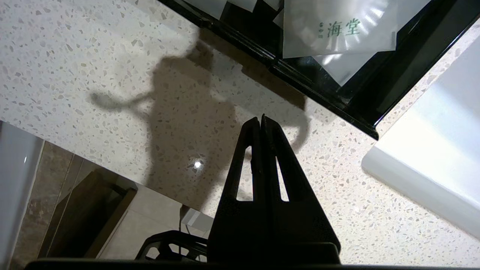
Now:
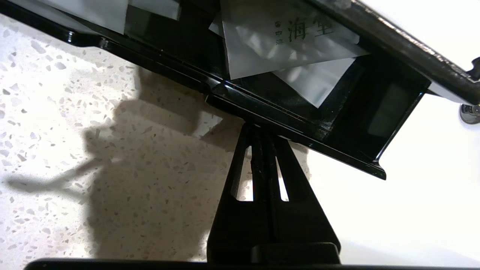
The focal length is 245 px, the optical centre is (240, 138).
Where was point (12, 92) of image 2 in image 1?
out of view
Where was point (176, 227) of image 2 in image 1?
[261, 104]
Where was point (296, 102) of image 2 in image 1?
moved
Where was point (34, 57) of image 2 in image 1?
out of view
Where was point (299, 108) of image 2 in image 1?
moved
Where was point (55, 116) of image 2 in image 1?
out of view
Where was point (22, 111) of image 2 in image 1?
out of view
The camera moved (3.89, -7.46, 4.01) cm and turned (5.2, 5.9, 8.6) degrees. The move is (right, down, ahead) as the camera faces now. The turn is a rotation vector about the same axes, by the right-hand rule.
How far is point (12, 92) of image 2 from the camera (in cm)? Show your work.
Same point in image 1: out of view, so can't triangulate
Depth ~ 13.0 cm
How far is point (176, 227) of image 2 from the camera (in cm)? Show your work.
Same point in image 1: (261, 104)
Lens distortion: small
Without the rotation = (261, 104) rotated by (-5.2, -5.9, -8.6) degrees = (232, 126)
Disparity in y = 126 - 227 = -101 px
Pixels from centre = 126 - 138 = -12 px
Depth = (focal length * move down - pixels from centre * move ahead) / disparity = (245 * (-7.46) - (-12) * 4.01) / (-101) = (-1827.7 - (-48.12)) / (-101) = -1779.58 / (-101) = 17.6 cm
